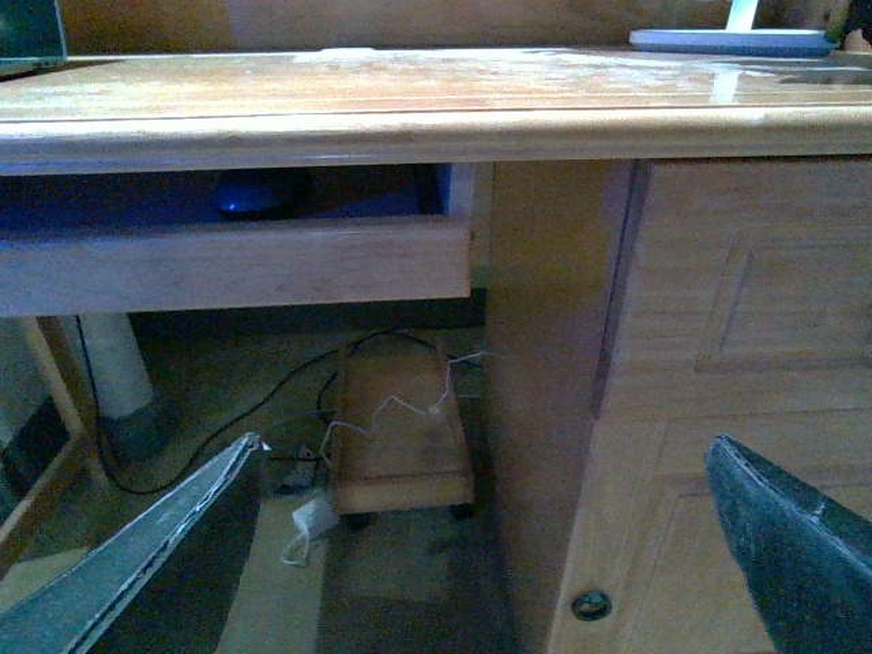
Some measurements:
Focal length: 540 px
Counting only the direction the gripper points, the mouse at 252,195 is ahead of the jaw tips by 24cm.
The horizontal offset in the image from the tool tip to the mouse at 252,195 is 12cm to the left.
